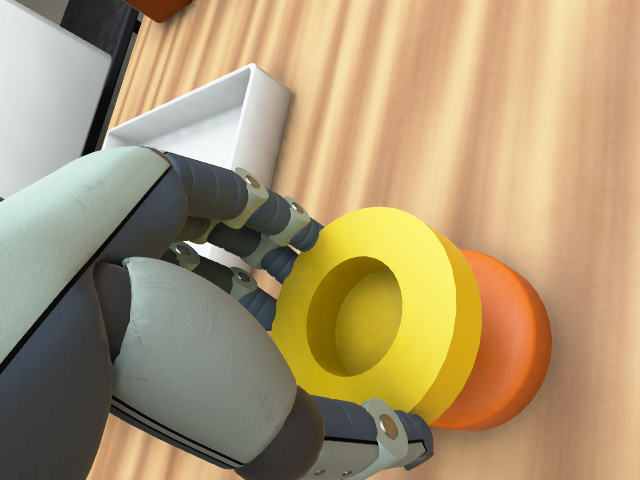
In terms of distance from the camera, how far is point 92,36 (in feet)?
4.663

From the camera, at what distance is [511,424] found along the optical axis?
0.603 ft

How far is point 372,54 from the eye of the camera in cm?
30.2

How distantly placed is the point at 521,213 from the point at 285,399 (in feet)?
0.492

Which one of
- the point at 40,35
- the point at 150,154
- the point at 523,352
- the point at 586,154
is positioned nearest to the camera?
the point at 150,154

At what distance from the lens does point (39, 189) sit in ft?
0.289

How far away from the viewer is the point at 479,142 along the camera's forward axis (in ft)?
0.757

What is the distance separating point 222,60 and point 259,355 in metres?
0.397

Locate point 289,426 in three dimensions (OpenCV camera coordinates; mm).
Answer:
(-5, 32, 90)

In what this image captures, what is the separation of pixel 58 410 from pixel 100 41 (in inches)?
58.72

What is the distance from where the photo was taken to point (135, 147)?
0.112 meters

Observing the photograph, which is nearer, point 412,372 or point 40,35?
point 412,372

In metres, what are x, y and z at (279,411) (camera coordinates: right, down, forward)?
(-0.007, 0.029, 0.088)

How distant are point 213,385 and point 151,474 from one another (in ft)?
0.946

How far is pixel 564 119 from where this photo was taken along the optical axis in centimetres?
20.6

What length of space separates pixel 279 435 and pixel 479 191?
0.163m

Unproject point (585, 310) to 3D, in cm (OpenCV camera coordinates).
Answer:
(9.1, 2.4, 17.9)

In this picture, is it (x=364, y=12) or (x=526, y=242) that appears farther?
(x=364, y=12)

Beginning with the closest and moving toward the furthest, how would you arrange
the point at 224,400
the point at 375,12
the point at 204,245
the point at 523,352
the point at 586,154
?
the point at 224,400, the point at 523,352, the point at 586,154, the point at 375,12, the point at 204,245

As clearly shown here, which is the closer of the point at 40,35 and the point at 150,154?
the point at 150,154

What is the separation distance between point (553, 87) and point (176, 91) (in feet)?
1.193

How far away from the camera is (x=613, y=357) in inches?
6.63

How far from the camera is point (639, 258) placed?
0.564ft
